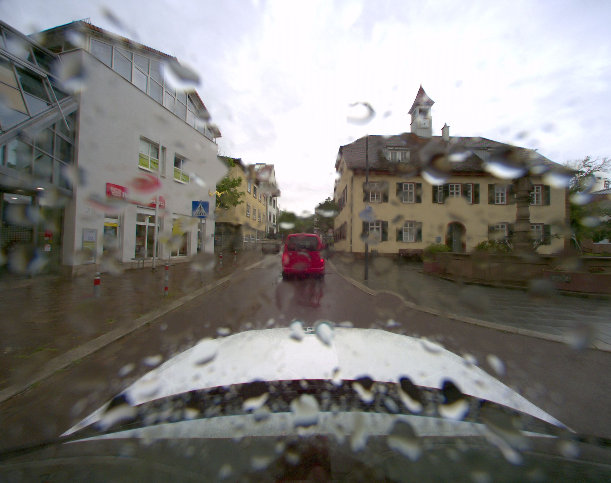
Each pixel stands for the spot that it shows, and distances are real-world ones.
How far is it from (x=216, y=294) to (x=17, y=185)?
7.77 m

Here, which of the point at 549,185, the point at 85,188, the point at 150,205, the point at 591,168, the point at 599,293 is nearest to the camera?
the point at 599,293

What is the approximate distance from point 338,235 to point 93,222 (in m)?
19.5

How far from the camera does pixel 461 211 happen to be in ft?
59.1

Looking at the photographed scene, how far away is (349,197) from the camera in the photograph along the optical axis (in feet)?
59.7

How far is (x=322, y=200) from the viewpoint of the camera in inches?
1173

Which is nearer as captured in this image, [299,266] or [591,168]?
[299,266]

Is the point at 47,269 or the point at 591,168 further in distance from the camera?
the point at 591,168

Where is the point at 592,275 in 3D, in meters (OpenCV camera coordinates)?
(7.54, 0.94, 6.09)

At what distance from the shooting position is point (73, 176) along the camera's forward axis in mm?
8806

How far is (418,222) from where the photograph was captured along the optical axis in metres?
18.0

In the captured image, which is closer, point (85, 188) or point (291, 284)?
point (291, 284)

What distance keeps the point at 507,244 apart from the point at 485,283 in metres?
3.55

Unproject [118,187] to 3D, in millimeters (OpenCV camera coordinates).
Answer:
(-8434, -2279, 10089)

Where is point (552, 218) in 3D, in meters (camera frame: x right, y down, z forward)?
(19.03, -1.67, 17.89)

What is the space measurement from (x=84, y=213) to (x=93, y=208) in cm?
37

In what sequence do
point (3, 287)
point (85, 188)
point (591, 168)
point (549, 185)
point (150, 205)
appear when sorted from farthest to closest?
point (591, 168) → point (549, 185) → point (150, 205) → point (85, 188) → point (3, 287)

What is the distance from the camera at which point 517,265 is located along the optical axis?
7554 millimetres

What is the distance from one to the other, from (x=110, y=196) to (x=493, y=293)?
1547 centimetres

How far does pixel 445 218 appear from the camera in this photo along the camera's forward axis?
59.2 feet

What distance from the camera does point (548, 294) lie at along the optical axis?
6386 millimetres

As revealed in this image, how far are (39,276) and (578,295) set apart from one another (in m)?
16.8

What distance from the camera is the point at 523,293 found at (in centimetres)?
656
